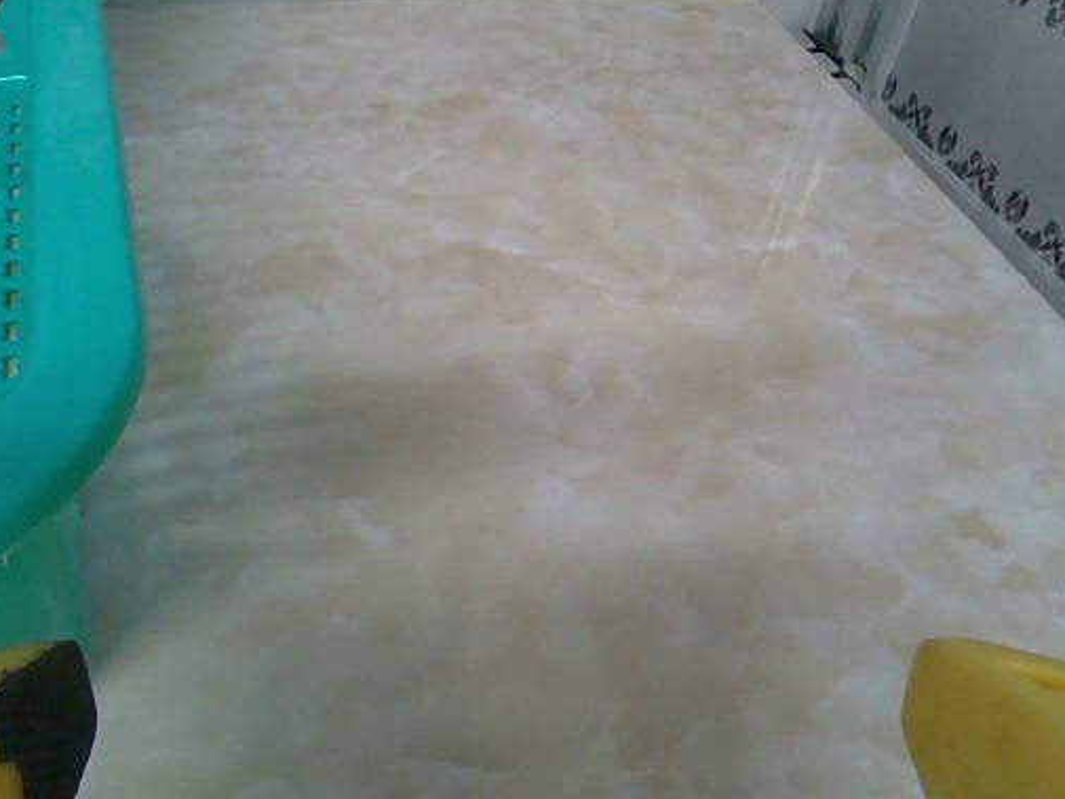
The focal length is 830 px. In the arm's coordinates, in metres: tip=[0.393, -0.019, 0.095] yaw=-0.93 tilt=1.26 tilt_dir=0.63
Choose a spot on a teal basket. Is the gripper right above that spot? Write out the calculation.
Teal basket: pixel (85, 235)
Going straight down, the gripper lands: below the picture
Offset right in the picture ~ -0.057 m
Offset up in the picture ~ 0.051 m
Picture right, in the arm's axes = (cos(yaw), sin(yaw)) = (cos(-0.93), sin(-0.93)) = (0.598, -0.802)
Picture up, in the arm's axes = (-sin(yaw), cos(yaw)) = (0.802, 0.598)
Move = offset right * picture right + offset up * picture up = -0.057 * (0.598, -0.802) + 0.051 * (0.802, 0.598) = (0.007, 0.076) m
New position = tip + move = (0.393, -0.019) + (0.007, 0.076) = (0.400, 0.057) m
Distance to move = sqrt(0.007**2 + 0.076**2) = 0.076 m
Lined up (within 0.02 m)? 0.076 >= 0.02, so no
